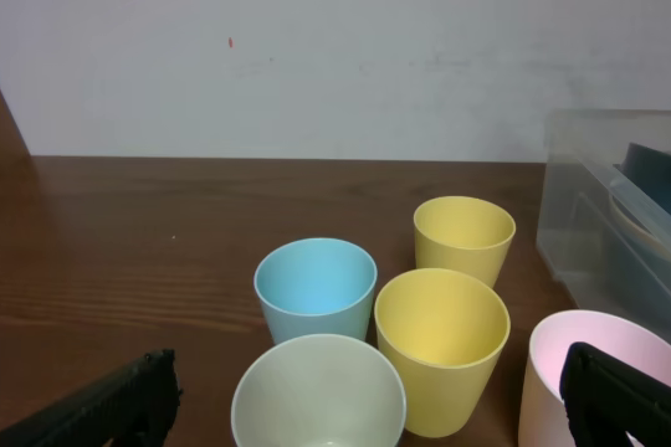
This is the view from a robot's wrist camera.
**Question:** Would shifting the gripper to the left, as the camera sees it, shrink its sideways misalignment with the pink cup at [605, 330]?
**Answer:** No.

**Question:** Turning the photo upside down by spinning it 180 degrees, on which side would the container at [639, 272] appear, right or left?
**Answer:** Left.

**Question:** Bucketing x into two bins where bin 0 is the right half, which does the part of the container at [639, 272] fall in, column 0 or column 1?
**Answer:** Column 0.

